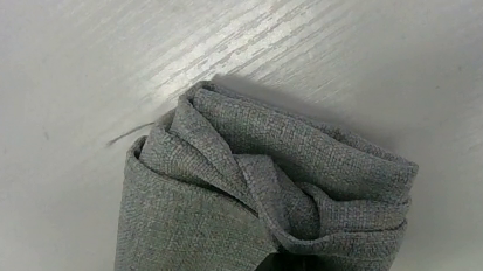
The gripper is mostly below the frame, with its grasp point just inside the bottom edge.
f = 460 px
Operator: Lateral shift needed to align the end effector with the napkin at [222, 224] (cm)? No need to be exact. Write numbers in words.
Robot: Two centimetres to the left.
Operator: Tell me how much farther the gripper must advance to line up with the napkin at [222, 224]. Answer in cm. No need to be exact. Write numbers in words.
Robot: One centimetre.
